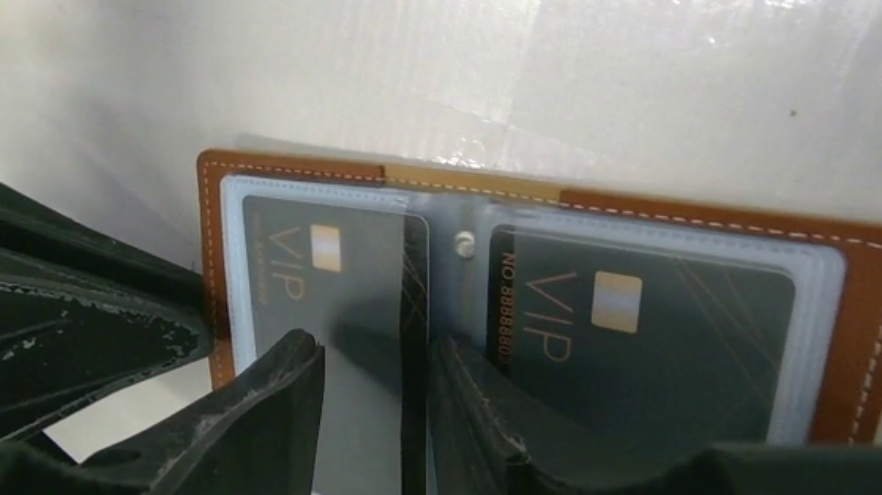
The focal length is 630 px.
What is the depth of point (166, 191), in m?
0.194
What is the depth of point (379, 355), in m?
0.154
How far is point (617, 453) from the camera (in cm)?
7.6
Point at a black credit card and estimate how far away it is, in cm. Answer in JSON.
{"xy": [654, 347], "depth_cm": 12.0}
